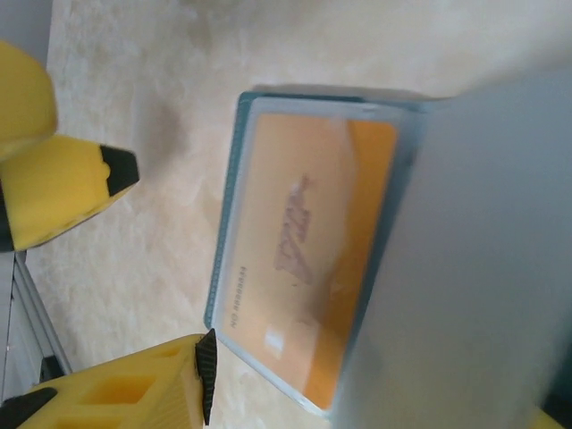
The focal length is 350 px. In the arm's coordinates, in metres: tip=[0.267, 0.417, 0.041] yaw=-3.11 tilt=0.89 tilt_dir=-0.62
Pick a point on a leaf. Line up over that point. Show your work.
Leaf: pixel (375, 398)
Spot straight below the gripper: (325, 338)
Offset right in the image ≈ 0.022 m
Offset up in the image ≈ -0.009 m
Image right, in the arm's axes = (cos(yaw), sin(yaw)) = (cos(-3.11), sin(-3.11)) = (-1.000, -0.032)
Image up, in the arm's axes = (-sin(yaw), cos(yaw)) = (0.032, -1.000)
Move = offset right × image right + offset up × image up = 0.022 × (-1.000, -0.032) + (-0.009) × (0.032, -1.000) = (-0.022, 0.008) m
Target = tip + move = (0.267, 0.417) + (-0.022, 0.008) = (0.245, 0.425) m
Distance to move = √((-0.022)² + 0.008²) = 0.023 m
Lined up before the move (within 0.02 m)? 0.023 ≥ 0.02, so no
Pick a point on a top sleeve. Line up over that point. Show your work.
Top sleeve: pixel (303, 250)
Spot straight below the gripper: (325, 338)
Offset right in the image ≈ -0.007 m
Offset up in the image ≈ 0.025 m
Image right, in the arm's axes = (cos(yaw), sin(yaw)) = (cos(-3.11), sin(-3.11)) = (-1.000, -0.032)
Image up, in the arm's axes = (-sin(yaw), cos(yaw)) = (0.032, -1.000)
Move = offset right × image right + offset up × image up = -0.007 × (-1.000, -0.032) + 0.025 × (0.032, -1.000) = (0.008, -0.025) m
Target = tip + move = (0.267, 0.417) + (0.008, -0.025) = (0.275, 0.392) m
Distance to move = √(0.008² + (-0.025)²) = 0.026 m
Lined up before the move (within 0.02 m)? 0.026 ≥ 0.02, so no
